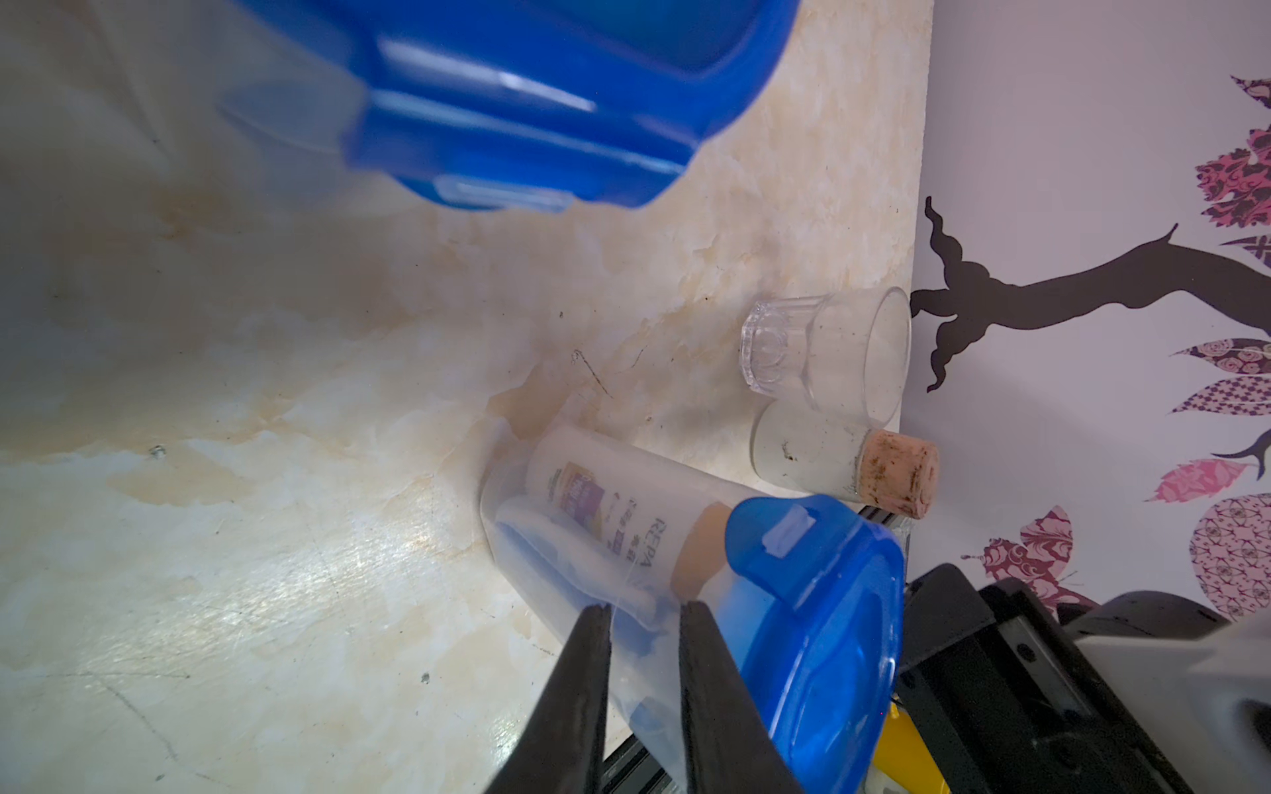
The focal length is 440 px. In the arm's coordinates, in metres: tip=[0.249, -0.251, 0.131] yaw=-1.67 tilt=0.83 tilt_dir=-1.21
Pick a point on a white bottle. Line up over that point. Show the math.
White bottle: at (605, 501)
Going straight down, the gripper lands at: (434, 484)
Gap right in the picture ~ 0.034 m
Gap up in the picture ~ 0.002 m
Picture right, in the arm's axes = (cos(yaw), sin(yaw)) = (cos(-1.67), sin(-1.67)) = (-0.099, -0.995)
Picture up, in the arm's axes = (-sin(yaw), cos(yaw)) = (0.995, -0.099)
Move = gap right * picture right + gap up * picture up = 0.034 * (-0.099, -0.995) + 0.002 * (0.995, -0.099) = (-0.001, -0.034) m
New position = tip + move = (0.249, -0.251) + (-0.001, -0.034) = (0.248, -0.285) m
Length of the move = sqrt((-0.001)**2 + (-0.034)**2) = 0.034 m
Lined up before moving (within 0.02 m)? 0.034 >= 0.02, so no
